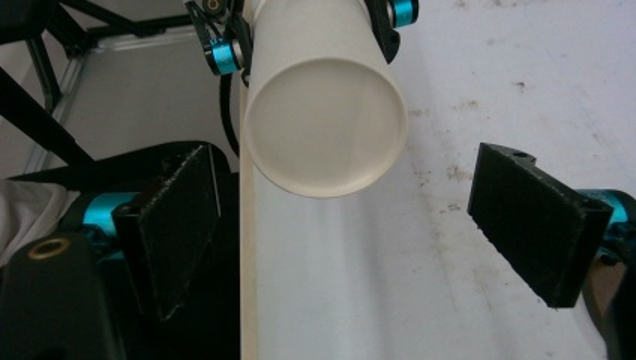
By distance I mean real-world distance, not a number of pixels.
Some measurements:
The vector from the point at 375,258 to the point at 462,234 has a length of 2.7 inches.
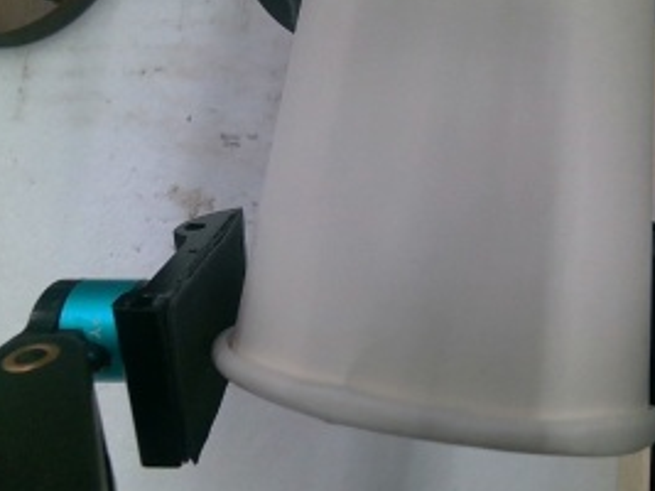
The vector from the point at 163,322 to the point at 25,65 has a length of 8.8 inches.
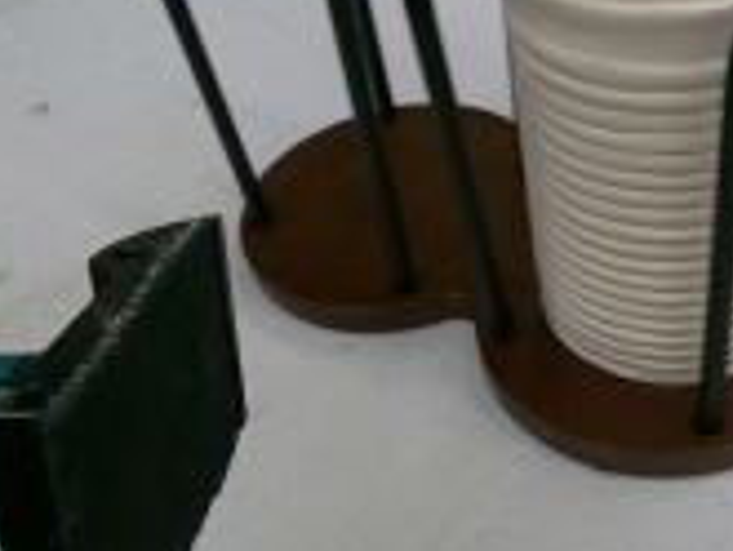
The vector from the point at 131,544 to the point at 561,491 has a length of 6.9 inches.
